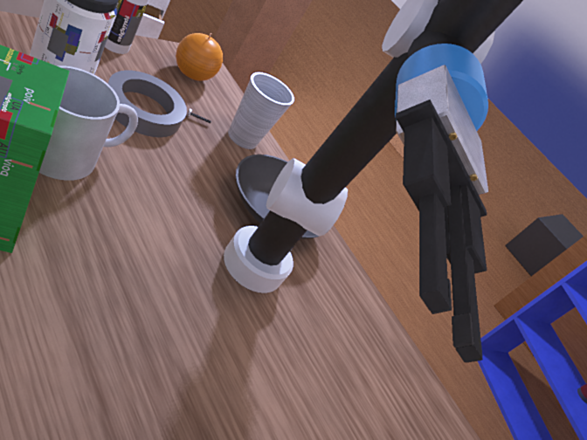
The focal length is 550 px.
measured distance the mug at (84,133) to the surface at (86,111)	3.2 inches.
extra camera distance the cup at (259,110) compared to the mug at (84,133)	8.7 inches.
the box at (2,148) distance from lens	16.7 inches.
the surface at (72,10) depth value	24.1 inches.
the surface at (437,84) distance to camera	13.6 inches.
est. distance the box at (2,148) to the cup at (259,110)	16.5 inches.
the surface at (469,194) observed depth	13.4 inches.
